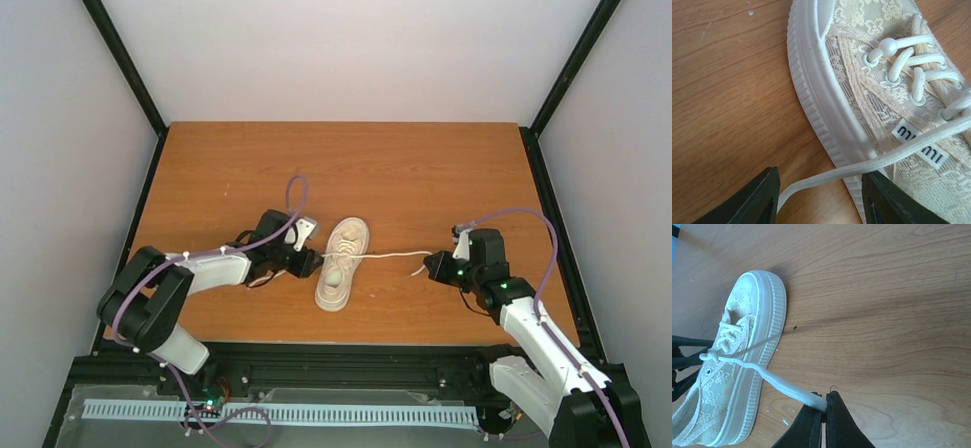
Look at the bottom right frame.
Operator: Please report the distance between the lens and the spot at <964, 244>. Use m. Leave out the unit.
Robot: 0.148
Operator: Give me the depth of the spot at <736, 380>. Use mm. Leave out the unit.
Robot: 229
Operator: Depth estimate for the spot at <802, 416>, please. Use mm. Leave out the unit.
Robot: 64
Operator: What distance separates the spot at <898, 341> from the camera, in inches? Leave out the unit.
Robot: 6.6
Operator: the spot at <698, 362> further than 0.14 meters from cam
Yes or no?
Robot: Yes
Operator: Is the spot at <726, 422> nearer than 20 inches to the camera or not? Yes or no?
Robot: Yes
